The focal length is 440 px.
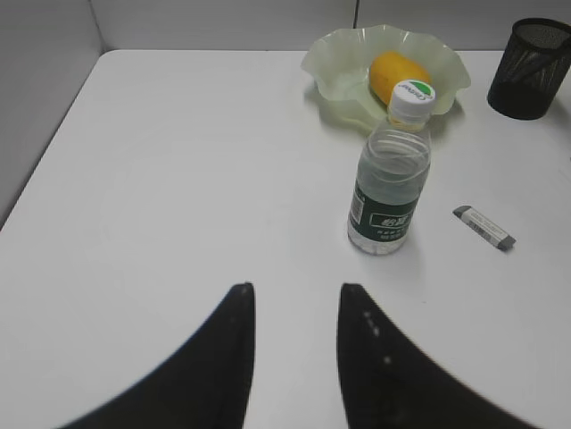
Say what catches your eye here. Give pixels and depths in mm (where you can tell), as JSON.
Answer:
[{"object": "plate", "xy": [335, 62], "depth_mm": 610}, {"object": "pen holder", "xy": [529, 70], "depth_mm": 523}, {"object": "water bottle", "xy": [388, 180]}]

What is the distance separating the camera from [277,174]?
1.611ft

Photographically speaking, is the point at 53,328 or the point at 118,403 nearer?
the point at 118,403

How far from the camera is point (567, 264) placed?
1.342ft

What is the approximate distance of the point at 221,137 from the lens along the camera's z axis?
0.54m

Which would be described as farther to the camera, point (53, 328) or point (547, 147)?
point (547, 147)

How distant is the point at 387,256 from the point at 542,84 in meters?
0.30

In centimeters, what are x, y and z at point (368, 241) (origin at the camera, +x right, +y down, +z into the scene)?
(7.6, 3.9, 40.1)

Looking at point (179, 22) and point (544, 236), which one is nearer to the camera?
point (544, 236)

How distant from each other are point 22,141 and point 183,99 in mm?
198

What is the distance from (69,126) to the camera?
0.55 m

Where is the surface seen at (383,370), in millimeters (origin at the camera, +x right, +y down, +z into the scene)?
(17, 30, 77)

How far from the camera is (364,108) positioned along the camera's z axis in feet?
1.69

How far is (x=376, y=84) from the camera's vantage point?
0.58m

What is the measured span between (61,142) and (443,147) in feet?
1.50

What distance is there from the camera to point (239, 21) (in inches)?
25.77

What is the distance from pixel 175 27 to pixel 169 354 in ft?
1.62

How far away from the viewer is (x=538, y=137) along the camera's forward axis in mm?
539
